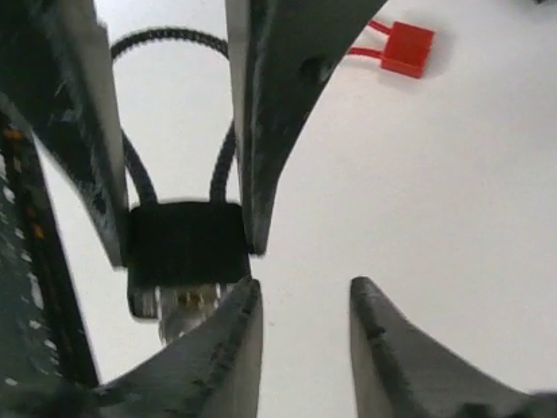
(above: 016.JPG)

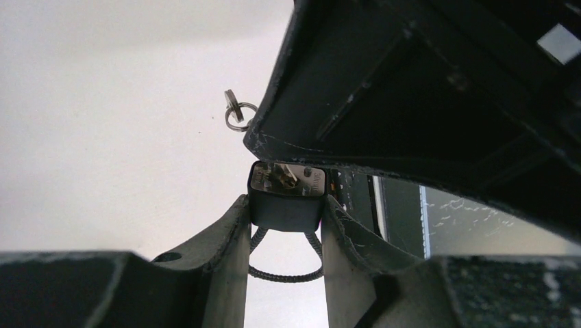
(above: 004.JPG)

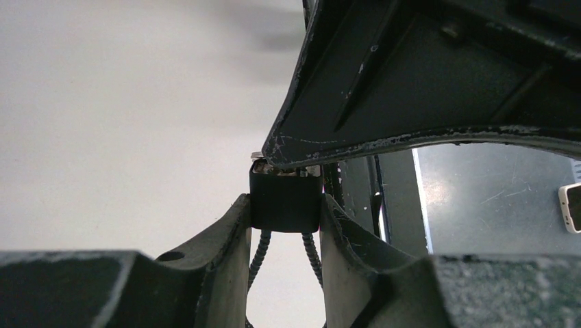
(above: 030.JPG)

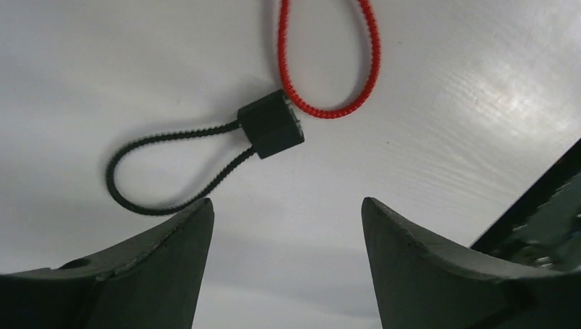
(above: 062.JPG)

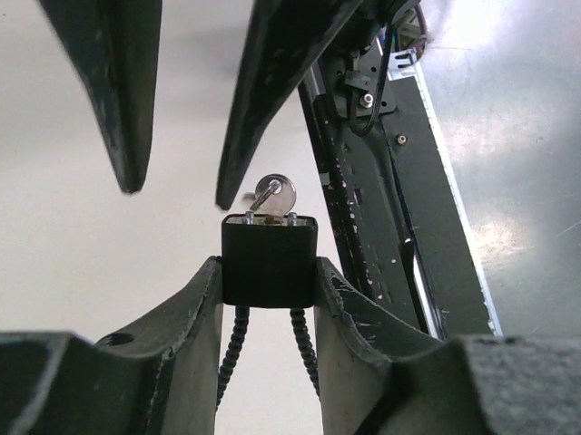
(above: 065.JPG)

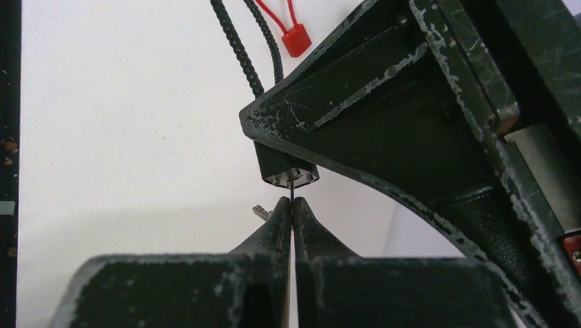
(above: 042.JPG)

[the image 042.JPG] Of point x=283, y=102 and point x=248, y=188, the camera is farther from point x=248, y=188.
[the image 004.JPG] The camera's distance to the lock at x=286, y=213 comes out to 127 millimeters.
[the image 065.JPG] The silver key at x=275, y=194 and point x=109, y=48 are 69 millimeters apart.
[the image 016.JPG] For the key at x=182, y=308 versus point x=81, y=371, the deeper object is point x=81, y=371.
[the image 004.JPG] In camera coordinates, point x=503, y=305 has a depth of 31 millimeters.
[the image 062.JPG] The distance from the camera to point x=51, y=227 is 229 millimeters.
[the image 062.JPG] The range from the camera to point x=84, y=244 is 241 millimeters.
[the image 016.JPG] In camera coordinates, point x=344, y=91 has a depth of 423 millimeters.
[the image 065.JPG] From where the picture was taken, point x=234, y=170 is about 108 millimeters away.
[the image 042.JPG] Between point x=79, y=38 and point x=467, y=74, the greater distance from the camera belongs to point x=79, y=38.
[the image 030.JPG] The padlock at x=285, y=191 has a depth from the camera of 131 millimeters.
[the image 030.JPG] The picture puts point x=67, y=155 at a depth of 294 millimeters.
